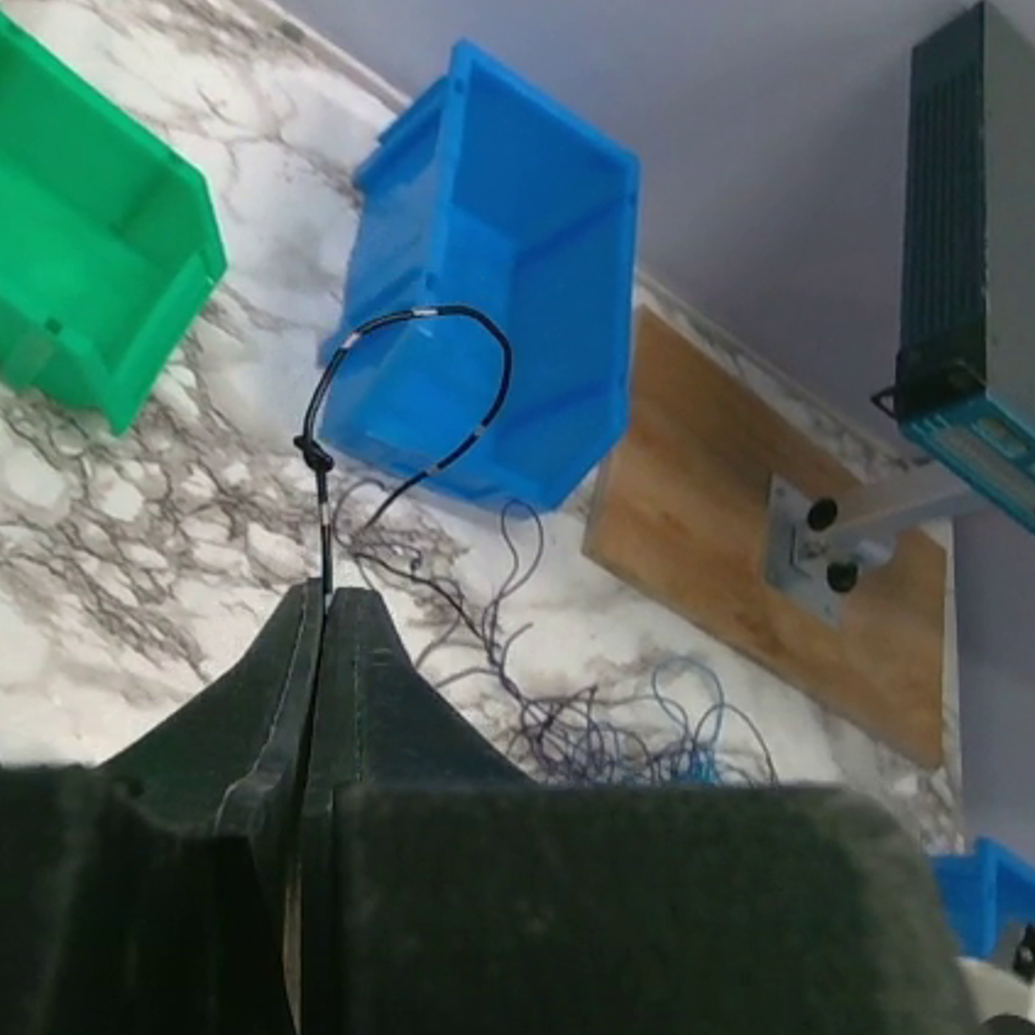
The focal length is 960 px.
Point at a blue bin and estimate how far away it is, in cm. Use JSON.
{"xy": [507, 258], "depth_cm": 69.1}
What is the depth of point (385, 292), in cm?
52.2
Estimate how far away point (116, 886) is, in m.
0.034
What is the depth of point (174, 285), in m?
0.493
